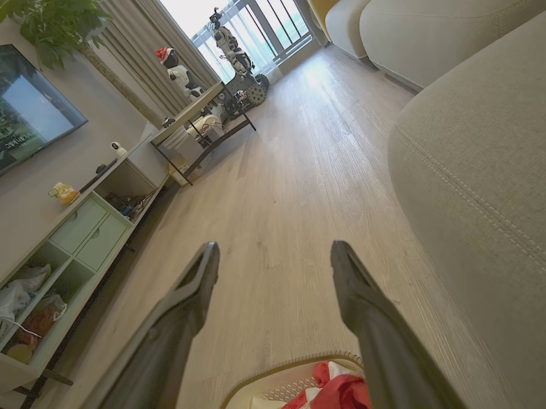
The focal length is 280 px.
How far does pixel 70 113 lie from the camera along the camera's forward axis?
92.49 inches

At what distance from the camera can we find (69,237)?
1505mm

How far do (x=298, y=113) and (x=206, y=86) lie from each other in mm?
2004

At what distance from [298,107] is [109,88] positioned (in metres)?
2.196

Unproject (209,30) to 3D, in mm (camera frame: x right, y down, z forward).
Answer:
(-755, -2077, 3302)

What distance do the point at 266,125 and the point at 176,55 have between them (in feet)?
5.741

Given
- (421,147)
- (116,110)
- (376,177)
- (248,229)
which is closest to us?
(421,147)

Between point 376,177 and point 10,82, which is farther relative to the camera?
point 10,82

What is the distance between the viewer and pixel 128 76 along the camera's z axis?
10.417 feet

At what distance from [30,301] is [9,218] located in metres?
0.680

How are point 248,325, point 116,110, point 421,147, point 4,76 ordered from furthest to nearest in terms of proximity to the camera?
1. point 116,110
2. point 4,76
3. point 248,325
4. point 421,147

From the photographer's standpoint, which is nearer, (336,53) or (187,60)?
(336,53)

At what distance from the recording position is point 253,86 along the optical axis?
121.94 inches

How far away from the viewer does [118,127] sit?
2.752 meters

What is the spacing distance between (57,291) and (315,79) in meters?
2.355

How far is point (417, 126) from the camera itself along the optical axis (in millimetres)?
384

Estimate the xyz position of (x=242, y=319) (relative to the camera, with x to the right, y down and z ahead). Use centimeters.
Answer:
(-9.5, 35.2, 85.8)

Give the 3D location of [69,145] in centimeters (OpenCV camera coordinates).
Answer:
(-164.8, -47.7, 223.3)

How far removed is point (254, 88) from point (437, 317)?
301.6 cm

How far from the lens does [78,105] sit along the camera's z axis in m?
2.548

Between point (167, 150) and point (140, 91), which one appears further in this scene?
point (140, 91)

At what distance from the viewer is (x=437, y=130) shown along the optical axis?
1.126 feet

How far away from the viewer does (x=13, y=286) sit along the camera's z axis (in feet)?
4.156
